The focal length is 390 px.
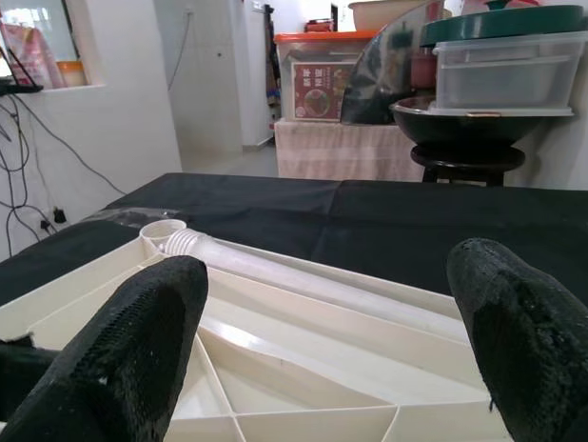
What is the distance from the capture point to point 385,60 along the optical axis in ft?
3.702

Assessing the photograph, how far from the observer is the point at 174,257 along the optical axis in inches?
3.61

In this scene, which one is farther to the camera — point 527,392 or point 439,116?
point 439,116

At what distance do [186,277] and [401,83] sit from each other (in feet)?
3.956

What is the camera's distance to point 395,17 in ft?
3.684

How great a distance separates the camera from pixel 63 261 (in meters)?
0.464

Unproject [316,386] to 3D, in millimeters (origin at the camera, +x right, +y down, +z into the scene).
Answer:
(14, 104, 246)

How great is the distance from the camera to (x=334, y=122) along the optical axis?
1227mm

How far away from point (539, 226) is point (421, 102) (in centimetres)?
60.8

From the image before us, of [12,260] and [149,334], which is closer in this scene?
[149,334]

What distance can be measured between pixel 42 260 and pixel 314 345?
376 mm

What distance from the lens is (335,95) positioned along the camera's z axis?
3.924 ft

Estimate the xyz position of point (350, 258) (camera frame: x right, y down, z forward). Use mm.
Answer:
(62, 42, 430)

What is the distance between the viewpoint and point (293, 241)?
1.555 feet

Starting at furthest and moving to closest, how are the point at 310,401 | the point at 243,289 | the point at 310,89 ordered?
the point at 310,89, the point at 243,289, the point at 310,401

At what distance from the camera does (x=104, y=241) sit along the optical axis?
50.6 cm

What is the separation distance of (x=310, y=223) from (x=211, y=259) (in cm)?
18.6

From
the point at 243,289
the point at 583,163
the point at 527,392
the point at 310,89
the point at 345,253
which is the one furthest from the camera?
the point at 310,89

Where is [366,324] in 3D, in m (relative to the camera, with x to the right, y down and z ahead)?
(0.048, 0.070, 0.262)

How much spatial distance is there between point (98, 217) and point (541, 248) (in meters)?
0.589

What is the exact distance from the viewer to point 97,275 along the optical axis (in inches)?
15.25

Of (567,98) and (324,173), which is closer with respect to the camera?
(567,98)

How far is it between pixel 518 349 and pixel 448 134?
2.881 feet
